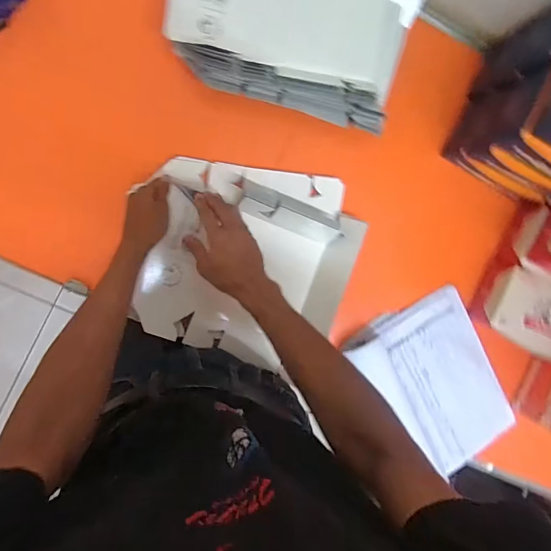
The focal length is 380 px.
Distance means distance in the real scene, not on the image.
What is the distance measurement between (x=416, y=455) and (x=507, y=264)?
1.519 feet

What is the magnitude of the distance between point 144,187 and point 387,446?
1.449 feet

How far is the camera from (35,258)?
797 mm

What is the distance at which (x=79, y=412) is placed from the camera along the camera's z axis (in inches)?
15.18

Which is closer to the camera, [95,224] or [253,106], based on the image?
[95,224]

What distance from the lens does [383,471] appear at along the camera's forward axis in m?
0.40

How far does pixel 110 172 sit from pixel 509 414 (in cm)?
97.9

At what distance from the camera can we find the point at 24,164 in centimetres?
70.3

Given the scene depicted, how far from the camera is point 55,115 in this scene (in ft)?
2.28

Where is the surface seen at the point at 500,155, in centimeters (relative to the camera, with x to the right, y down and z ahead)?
(33.8, -18.7, 57.9)

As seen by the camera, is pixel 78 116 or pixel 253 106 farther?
pixel 253 106

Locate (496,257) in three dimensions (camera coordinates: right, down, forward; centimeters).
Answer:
(40.9, -4.3, 74.9)

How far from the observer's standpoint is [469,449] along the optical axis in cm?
79.6

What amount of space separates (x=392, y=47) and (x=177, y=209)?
17.62 inches

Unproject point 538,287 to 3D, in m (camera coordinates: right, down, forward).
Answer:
(0.453, 0.011, 0.707)

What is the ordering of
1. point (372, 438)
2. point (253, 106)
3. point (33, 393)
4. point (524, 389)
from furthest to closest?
point (253, 106), point (524, 389), point (372, 438), point (33, 393)

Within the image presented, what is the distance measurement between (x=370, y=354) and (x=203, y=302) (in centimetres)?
30.4

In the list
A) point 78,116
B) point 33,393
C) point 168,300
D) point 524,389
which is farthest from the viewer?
point 524,389

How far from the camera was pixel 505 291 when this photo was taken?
2.325 ft

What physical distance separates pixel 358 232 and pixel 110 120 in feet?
2.01

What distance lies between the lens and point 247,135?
40.12 inches

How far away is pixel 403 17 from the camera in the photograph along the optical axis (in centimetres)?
61.3

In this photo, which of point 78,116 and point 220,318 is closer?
point 220,318
